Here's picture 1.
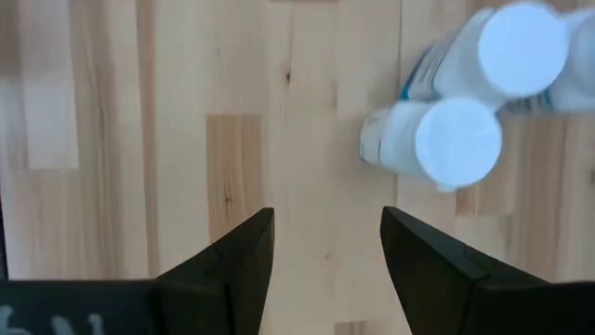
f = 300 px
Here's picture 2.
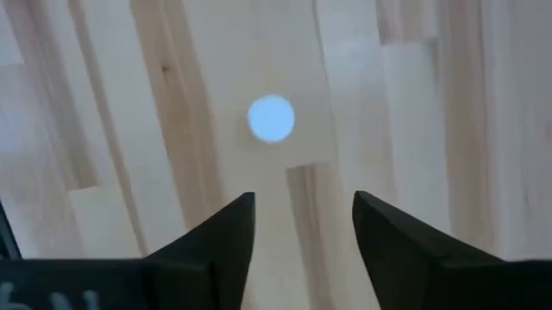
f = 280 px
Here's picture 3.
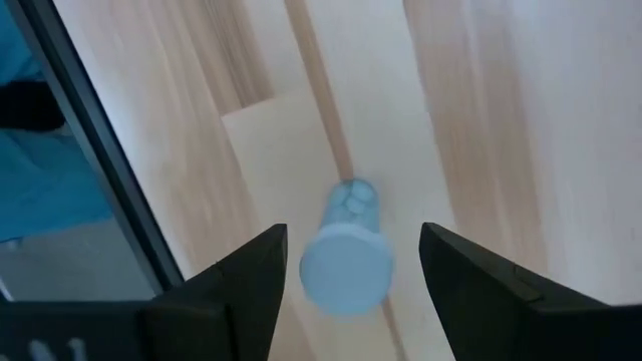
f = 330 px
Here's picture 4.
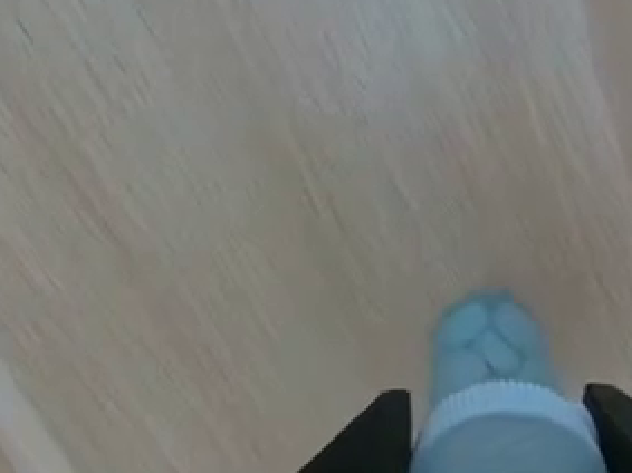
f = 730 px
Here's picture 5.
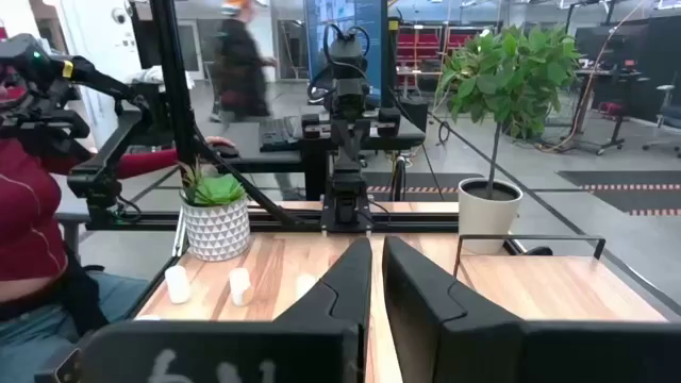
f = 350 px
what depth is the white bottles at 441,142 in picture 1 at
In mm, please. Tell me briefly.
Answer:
Somewhere near 125 mm.
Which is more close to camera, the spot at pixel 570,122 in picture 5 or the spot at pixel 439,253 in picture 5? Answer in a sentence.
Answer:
The spot at pixel 439,253 in picture 5 is nearer the lens.
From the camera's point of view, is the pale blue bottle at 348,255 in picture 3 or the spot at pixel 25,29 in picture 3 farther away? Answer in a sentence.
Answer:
The spot at pixel 25,29 in picture 3 is deeper.
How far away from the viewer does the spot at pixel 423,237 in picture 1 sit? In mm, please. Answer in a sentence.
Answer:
It's about 80 mm away.
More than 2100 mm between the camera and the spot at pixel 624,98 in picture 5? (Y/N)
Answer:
Y
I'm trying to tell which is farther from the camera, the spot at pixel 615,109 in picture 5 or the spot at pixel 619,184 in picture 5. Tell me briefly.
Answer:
Looks like the spot at pixel 615,109 in picture 5.
